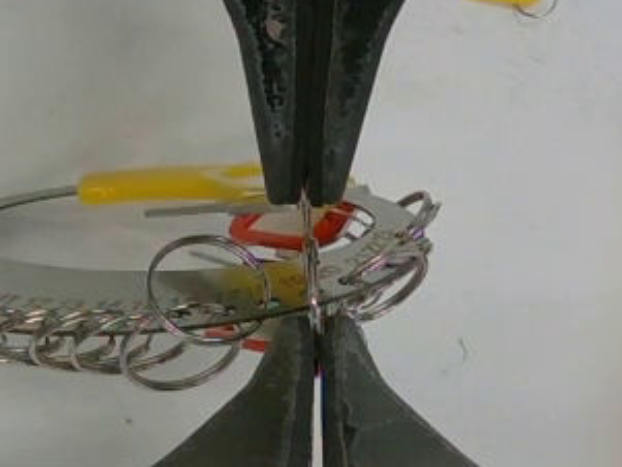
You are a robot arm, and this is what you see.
Need depth of the point at (122, 441) from the camera.

Approx. 24.8 cm.

Need depth of the point at (527, 401) from the camera.

Approx. 34.0 cm.

Need depth of the point at (482, 168) from the camera.

Approx. 31.7 cm.

Need depth of the point at (360, 63) from the camera.

Approx. 10.1 cm.

Need depth of the point at (585, 141) from the camera.

Approx. 34.7 cm.

